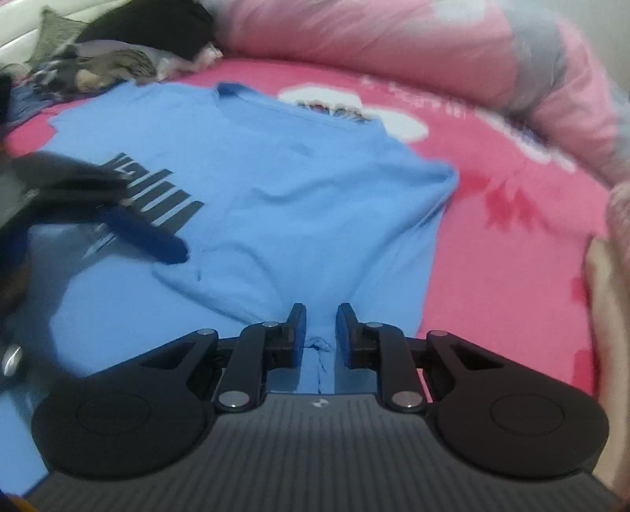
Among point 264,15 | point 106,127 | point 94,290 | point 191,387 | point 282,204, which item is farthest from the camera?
point 264,15

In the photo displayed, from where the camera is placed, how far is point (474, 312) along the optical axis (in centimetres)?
15.7

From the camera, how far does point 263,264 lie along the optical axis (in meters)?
0.15

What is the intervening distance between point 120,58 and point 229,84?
11.04 inches

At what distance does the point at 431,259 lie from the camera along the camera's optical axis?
17.4cm

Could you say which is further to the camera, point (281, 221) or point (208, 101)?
point (208, 101)

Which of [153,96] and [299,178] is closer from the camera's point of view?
[299,178]

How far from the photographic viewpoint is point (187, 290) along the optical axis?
137mm

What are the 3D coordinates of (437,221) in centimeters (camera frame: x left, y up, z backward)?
(-8.2, 2.0, -19.3)

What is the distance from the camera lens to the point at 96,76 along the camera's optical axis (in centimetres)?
35.3

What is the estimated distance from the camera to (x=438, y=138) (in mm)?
292

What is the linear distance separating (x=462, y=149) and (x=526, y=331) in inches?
8.47

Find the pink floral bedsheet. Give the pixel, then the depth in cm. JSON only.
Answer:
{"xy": [504, 252], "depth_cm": 19.2}

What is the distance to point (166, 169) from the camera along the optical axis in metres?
0.22

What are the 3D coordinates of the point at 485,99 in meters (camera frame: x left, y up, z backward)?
(-0.272, 0.249, -0.382)

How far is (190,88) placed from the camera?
0.34 m

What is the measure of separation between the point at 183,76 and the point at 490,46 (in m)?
0.51

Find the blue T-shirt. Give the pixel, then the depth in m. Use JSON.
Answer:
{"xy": [275, 189], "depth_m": 0.195}

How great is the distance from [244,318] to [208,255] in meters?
0.04
